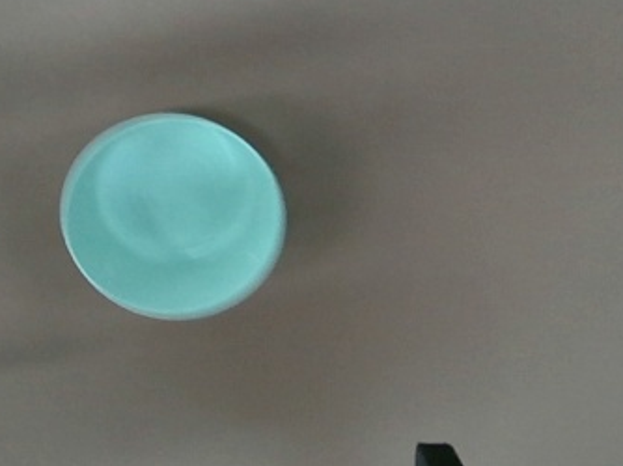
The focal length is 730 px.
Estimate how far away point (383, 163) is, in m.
0.442
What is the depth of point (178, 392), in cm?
49.7
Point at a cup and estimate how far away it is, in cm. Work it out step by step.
Location: (172, 202)
Edge pixels: (95, 139), (249, 293)
Span in pixels = √((249 − 95)² + (293 − 139)²) = 218 px
Actual span ≈ 12.5 cm
Distance = focal length × actual span ÷ span in pixels = 730 × 12.5 ÷ 218 = 41.9 cm
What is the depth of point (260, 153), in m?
0.434
